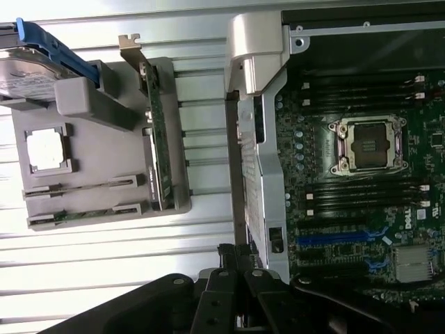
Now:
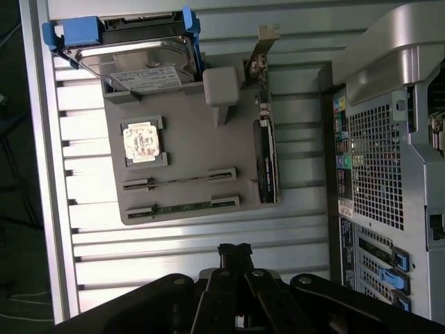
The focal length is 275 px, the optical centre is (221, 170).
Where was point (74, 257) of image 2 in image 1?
out of view
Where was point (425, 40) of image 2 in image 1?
[260, 51]
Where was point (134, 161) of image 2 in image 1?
[39, 168]
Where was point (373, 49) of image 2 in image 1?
[229, 58]
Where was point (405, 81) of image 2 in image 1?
[247, 91]
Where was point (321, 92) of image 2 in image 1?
[225, 99]
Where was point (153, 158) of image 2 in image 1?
[57, 165]
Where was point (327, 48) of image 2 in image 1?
hidden
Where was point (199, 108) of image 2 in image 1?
hidden
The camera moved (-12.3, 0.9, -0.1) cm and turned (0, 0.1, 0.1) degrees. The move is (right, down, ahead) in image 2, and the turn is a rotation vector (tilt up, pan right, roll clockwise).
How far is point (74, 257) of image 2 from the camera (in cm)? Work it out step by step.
Same point in image 1: out of view, so can't triangulate
Estimated depth ~ 37.5 cm
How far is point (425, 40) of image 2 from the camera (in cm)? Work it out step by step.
Same point in image 1: (260, 51)
Lens distortion: small
Corrected for the turn = (260, 51) rotated by (0, -0.1, -0.1) degrees = (259, 51)
Parallax in x = 259 - 425 = -166 px
Pixels from centre = 259 - 221 = 38 px
Depth = (focal length * move right - pixels from centre * move ahead) / parallax = (275 * (-12.3) - 38 * (-0.1)) / (-166) = (-3382.5 - (-3.8)) / (-166) = -3378.7 / (-166) = 20.4 cm
